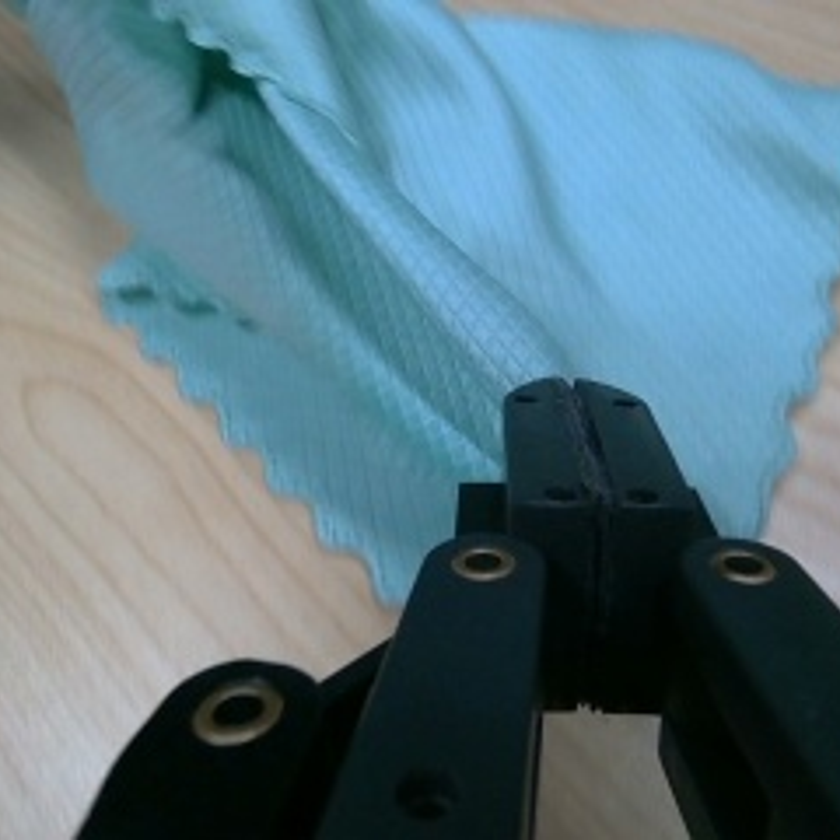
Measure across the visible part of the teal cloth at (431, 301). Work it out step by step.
Physical size ≈ 13.7 cm
Endpoints: (106, 301), (827, 301)
Apparent size = 827 - 106 = 721 px
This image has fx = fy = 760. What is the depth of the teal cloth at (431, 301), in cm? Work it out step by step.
Distance = focal length * physical size / apparent size = 760 * 13.7 / 721 = 14.4 cm
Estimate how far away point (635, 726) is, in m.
0.10
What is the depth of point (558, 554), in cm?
7.7
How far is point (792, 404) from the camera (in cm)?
12.0
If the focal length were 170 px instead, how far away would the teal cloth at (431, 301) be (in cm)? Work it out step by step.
Distance = focal length * physical size / apparent size = 170 * 13.7 / 721 = 3.2 cm
